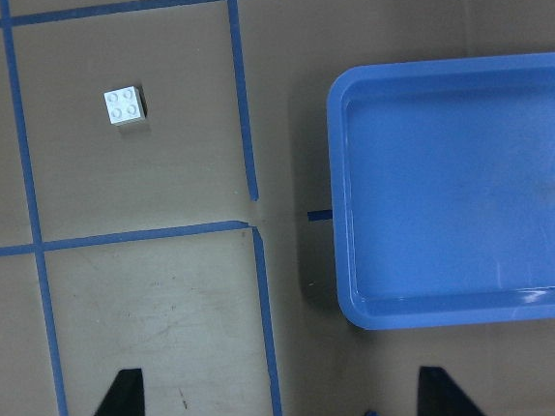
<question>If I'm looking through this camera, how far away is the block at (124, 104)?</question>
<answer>approx. 45.8 cm</answer>
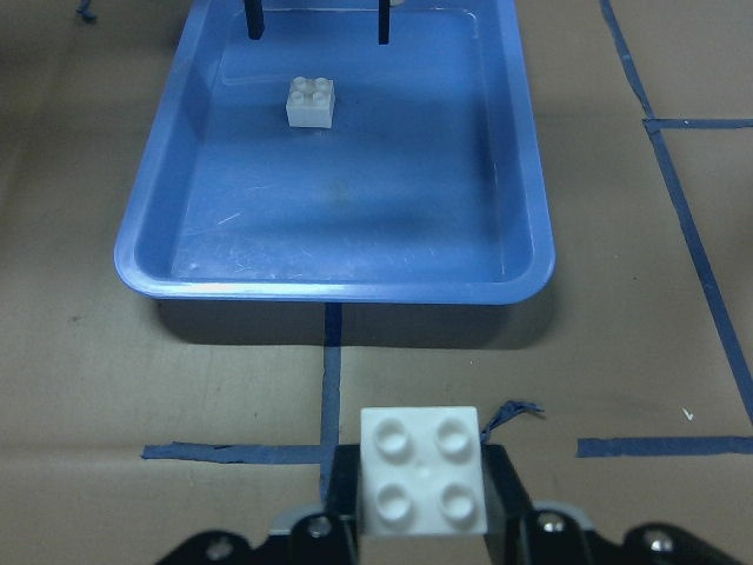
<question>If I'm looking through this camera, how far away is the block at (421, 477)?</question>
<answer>approx. 14.1 cm</answer>
